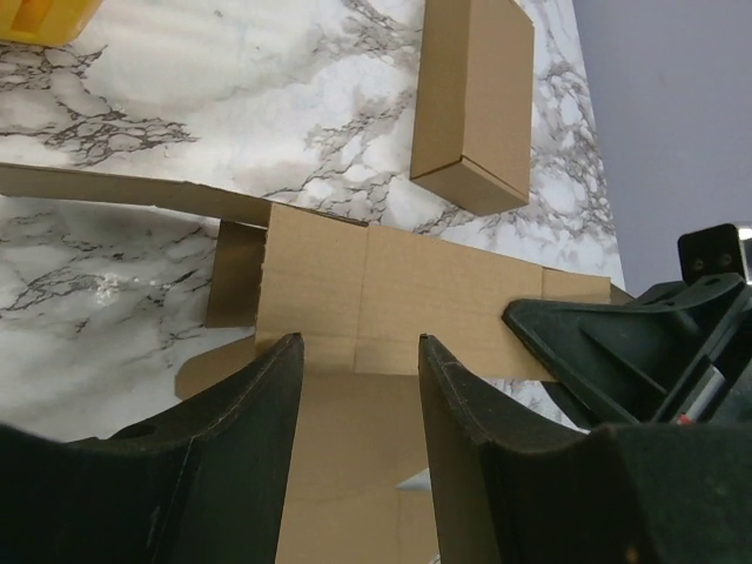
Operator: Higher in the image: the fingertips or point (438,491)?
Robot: the fingertips
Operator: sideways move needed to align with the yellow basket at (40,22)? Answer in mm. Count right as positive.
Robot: -130
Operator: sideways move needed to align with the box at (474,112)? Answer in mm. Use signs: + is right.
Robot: 77
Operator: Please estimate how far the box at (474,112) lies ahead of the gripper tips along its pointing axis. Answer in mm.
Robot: 235
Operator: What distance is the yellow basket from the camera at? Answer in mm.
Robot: 184
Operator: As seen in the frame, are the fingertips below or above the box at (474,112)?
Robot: below
